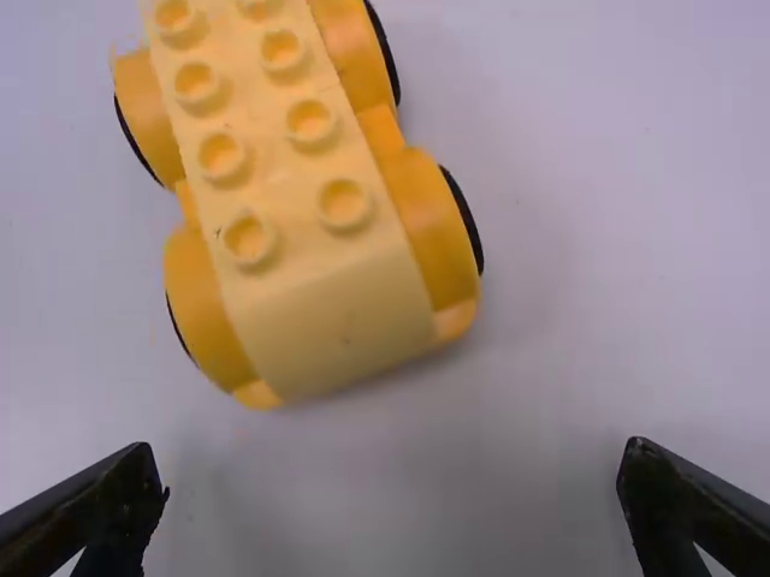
In end-effector terms, how much left/right and up/down until the tool tip points at the yellow wheeled build?
Answer: 10 millimeters left, 45 millimeters up.
